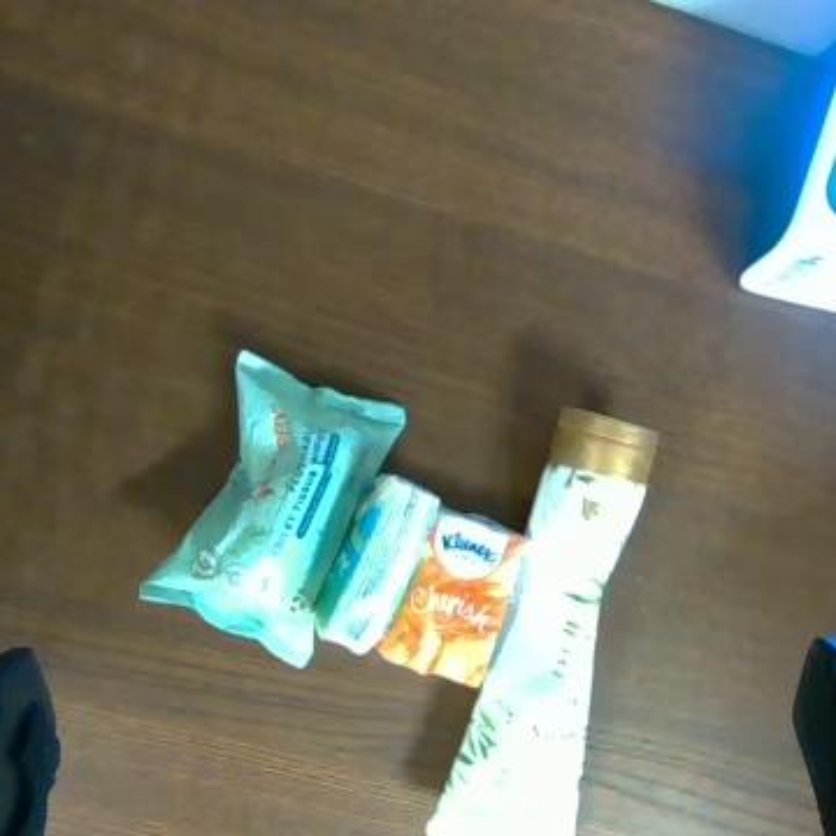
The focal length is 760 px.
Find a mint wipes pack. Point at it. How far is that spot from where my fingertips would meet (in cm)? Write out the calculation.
Where the fingertips would meet: at (423, 686), depth ≈ 9.5 cm
Mint wipes pack: at (244, 570), depth ≈ 31.9 cm
Ahead = object depth - fingertip depth = 31.9 - 9.5 = 22.4 cm
Right of the fingertips ≈ -7.8 cm
Down from the fingertips ≈ 3.0 cm
Distance = √(ahead² + right² + down²) = √(22.4² + (-7.8)² + 3.0²) = 23.9 cm
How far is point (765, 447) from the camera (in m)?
0.404
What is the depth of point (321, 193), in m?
0.380
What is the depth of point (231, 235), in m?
0.373
